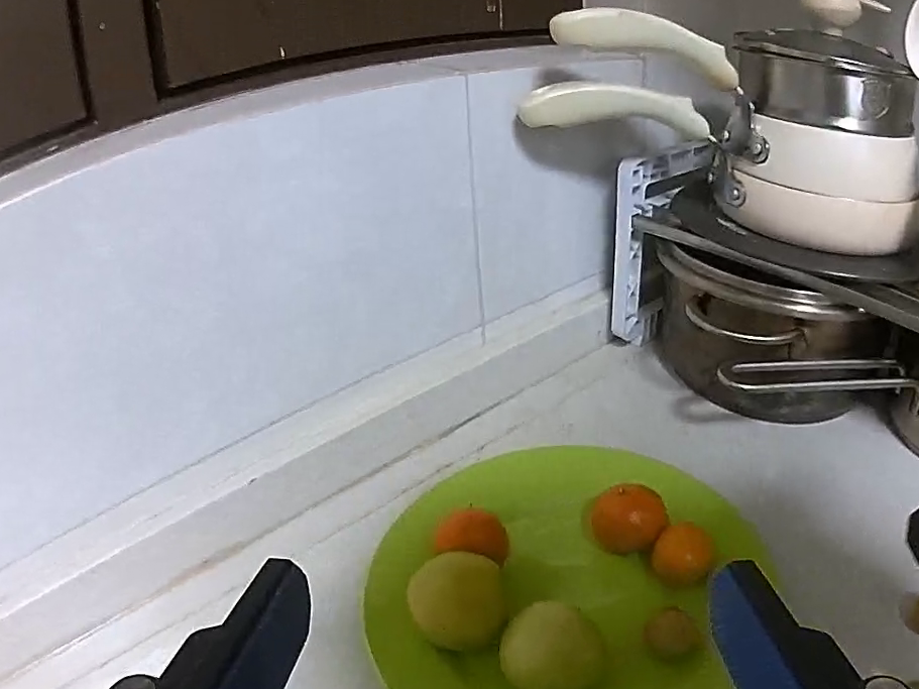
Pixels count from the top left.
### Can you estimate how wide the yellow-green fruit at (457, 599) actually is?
4.8 centimeters.

